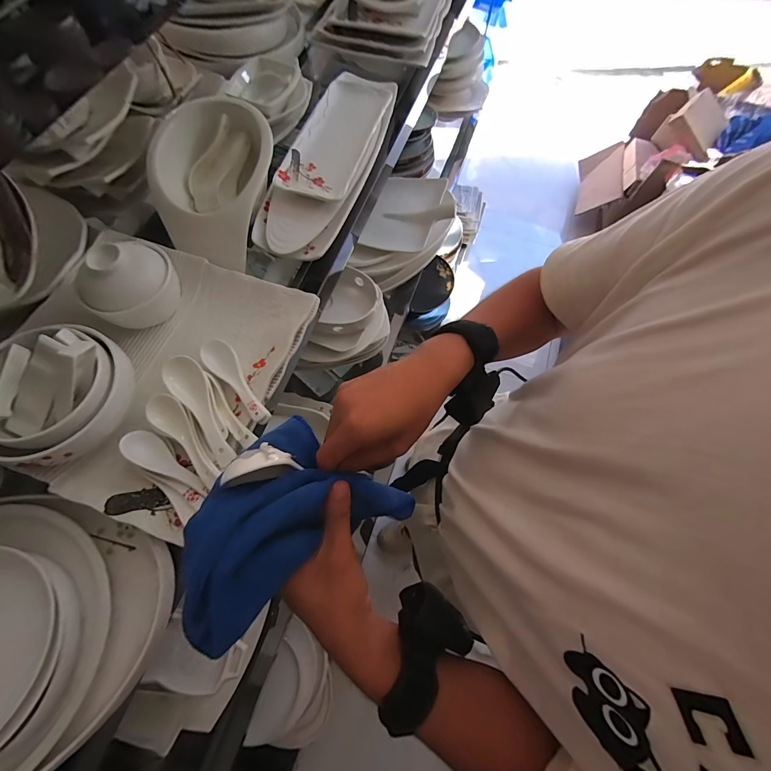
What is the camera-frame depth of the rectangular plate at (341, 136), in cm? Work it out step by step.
Edge pixels: (371, 80), (301, 195)
Real size across the line of sight ≈ 23.3 cm
Apparent size = √((371 - 301)² + (195 - 80)²) = 135 px
Focal length ≈ 350 px
Depth = focal length × real size / apparent size = 350 × 23.3 / 135 = 60.4 cm
